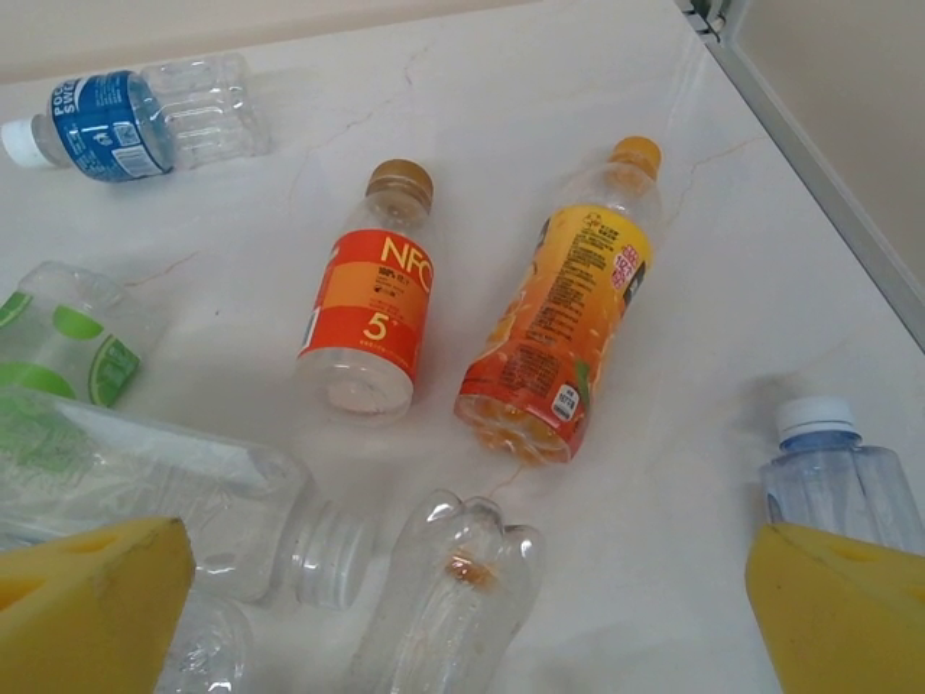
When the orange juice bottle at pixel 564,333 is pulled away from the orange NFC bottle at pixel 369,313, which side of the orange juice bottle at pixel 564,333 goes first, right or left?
right
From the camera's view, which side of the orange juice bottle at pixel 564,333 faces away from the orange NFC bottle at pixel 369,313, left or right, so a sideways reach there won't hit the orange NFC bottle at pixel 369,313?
right
